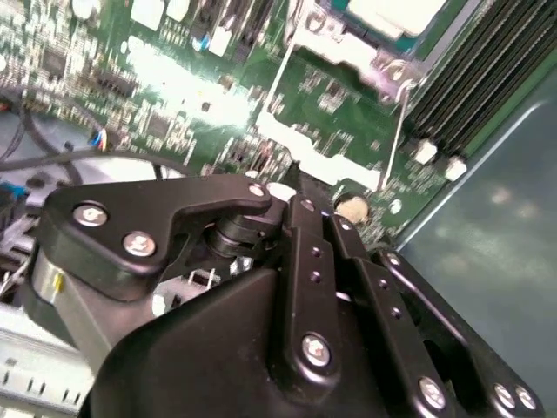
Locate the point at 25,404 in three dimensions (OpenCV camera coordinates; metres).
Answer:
(-0.142, 0.111, 0.193)

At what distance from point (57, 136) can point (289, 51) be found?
0.150 m

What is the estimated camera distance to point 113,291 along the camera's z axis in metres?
0.067

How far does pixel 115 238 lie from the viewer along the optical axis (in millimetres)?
69

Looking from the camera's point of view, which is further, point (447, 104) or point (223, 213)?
point (447, 104)

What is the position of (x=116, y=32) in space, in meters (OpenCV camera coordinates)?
(-0.078, -0.085, 0.166)

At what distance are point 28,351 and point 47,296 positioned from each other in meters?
0.135

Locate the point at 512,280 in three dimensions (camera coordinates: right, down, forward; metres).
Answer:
(0.102, 0.032, 0.148)

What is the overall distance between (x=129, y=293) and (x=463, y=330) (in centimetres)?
8.8

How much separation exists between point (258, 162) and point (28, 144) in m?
0.133

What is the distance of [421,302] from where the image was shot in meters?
0.104

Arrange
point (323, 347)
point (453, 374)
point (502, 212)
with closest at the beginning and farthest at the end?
point (323, 347), point (453, 374), point (502, 212)

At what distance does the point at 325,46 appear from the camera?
6.39 inches

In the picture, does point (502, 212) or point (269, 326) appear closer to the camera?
point (269, 326)

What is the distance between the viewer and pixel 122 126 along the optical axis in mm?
192

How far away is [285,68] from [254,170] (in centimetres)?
5.5

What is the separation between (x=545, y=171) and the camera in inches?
5.99

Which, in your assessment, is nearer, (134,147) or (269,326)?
(269,326)

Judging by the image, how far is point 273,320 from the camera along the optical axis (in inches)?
2.86

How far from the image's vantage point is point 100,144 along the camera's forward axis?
178 mm

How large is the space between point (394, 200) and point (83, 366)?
0.197 meters

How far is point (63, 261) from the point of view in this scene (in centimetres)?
6.8

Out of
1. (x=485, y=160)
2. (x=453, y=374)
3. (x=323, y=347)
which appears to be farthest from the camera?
(x=485, y=160)
